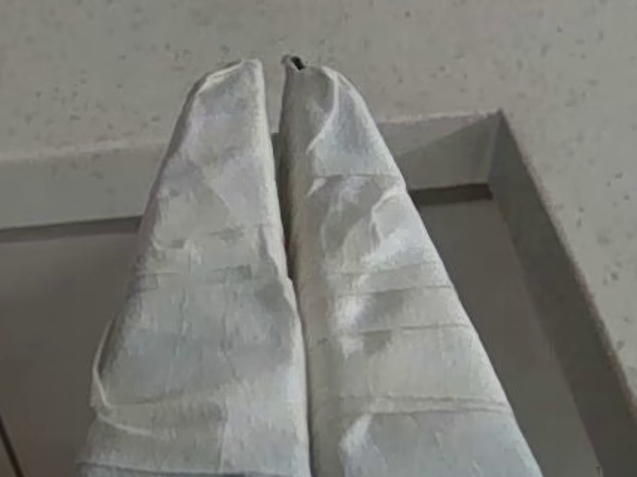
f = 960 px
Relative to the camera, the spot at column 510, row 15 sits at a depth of 38 centimetres.
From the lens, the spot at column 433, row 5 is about 38 centimetres away.
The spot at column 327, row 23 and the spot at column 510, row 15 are 7 centimetres apart.
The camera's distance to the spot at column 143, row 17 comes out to 36 centimetres.
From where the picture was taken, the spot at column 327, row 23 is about 37 centimetres away.
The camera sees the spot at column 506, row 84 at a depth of 35 centimetres.
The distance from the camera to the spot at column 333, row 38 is 37 centimetres.
